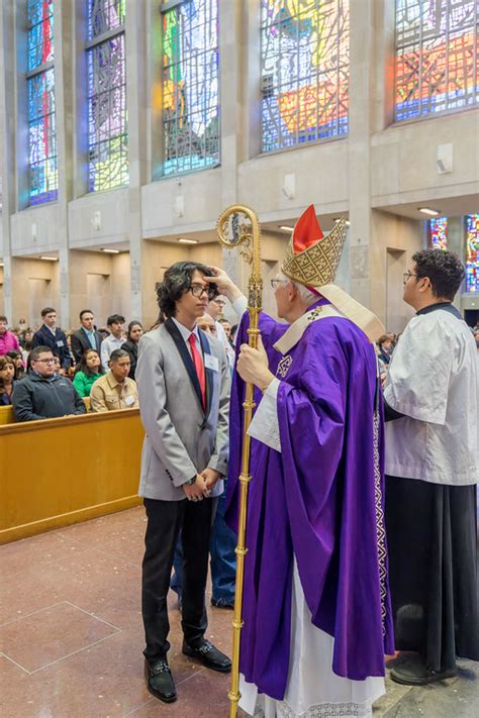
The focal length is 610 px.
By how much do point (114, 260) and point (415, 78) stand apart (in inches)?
477

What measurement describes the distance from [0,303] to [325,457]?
25085 mm

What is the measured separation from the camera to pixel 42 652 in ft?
9.95

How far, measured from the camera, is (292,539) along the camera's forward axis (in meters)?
2.09

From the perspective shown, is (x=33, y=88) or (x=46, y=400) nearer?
(x=46, y=400)

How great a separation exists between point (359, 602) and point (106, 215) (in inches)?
676

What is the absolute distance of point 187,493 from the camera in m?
2.67

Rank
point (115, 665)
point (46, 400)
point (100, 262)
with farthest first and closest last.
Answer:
point (100, 262)
point (46, 400)
point (115, 665)

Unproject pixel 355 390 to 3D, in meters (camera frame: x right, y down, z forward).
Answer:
(0.40, 0.11, 2.10)

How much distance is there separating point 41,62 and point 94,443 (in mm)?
19118

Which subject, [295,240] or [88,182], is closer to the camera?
[295,240]

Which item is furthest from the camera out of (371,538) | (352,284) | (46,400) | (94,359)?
(352,284)

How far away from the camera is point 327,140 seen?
13.0 metres

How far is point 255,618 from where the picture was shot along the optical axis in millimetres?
2203

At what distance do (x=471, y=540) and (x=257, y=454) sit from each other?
1265mm

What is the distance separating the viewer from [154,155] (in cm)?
1655

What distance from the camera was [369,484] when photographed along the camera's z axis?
2.14 m

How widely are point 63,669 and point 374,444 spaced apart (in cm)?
190

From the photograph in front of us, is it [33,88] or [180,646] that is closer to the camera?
[180,646]

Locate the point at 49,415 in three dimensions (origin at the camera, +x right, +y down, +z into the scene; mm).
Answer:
(-1630, 484, 5207)

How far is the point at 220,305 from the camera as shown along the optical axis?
4.01 m

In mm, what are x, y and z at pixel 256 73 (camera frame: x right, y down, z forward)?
(388, -6648, 14148)

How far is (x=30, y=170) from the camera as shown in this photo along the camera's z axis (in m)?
21.2
